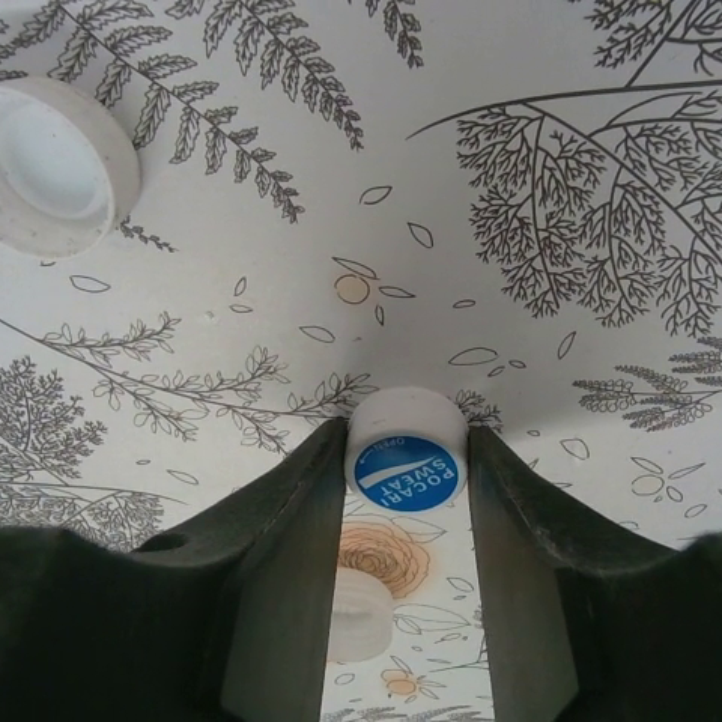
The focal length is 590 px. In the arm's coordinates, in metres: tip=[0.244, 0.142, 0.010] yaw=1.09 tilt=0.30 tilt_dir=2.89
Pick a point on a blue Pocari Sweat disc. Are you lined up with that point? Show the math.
Blue Pocari Sweat disc: at (406, 470)
Spot straight below the gripper: (405, 434)
Error right in the image ≈ 0.002 m
Error up in the image ≈ 0.001 m
Image right, in the arm's axes = (cos(yaw), sin(yaw)) = (cos(1.09), sin(1.09)) = (0.462, 0.887)
Image up, in the arm's axes = (-sin(yaw), cos(yaw)) = (-0.887, 0.462)
Move = error right × image right + error up × image up = 0.002 × (0.462, 0.887) + 0.001 × (-0.887, 0.462) = (0.000, 0.002) m
Goal = tip + move = (0.244, 0.142) + (0.000, 0.002) = (0.244, 0.144) m
Distance to move = √(0.000² + 0.002²) = 0.002 m
Lined up (within 0.02 m)? 0.002 < 0.02, so yes
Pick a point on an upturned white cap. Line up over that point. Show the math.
Upturned white cap: at (36, 163)
Spot straight below the gripper: (405, 434)
Error right in the image ≈ -0.069 m
Error up in the image ≈ 0.068 m
Image right, in the arm's axes = (cos(yaw), sin(yaw)) = (cos(1.09), sin(1.09)) = (0.462, 0.887)
Image up, in the arm's axes = (-sin(yaw), cos(yaw)) = (-0.887, 0.462)
Move = error right × image right + error up × image up = -0.069 × (0.462, 0.887) + 0.068 × (-0.887, 0.462) = (-0.092, -0.030) m
Goal = tip + move = (0.244, 0.142) + (-0.092, -0.030) = (0.152, 0.112) m
Distance to move = √((-0.092)² + (-0.030)²) = 0.097 m
Already lined up (within 0.02 m)? 0.097 ≥ 0.02, so no
